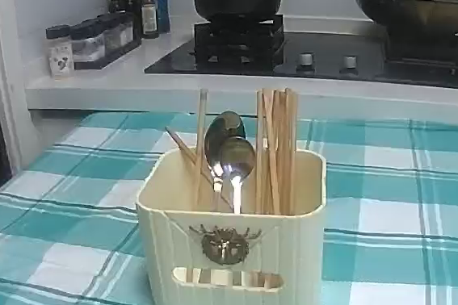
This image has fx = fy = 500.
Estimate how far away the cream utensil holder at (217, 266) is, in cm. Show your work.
Real size ≈ 15.2 cm
Opposite edges: (142, 238), (322, 239)
Size in pixels = sqrt((322 - 142)^2 + (239 - 238)^2) = 180 px
Depth = focal length * real size / size in pixels = 500 * 15.2 / 180 = 42.2 cm
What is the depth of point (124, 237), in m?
0.569
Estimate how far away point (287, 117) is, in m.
0.493
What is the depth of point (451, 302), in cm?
46.8
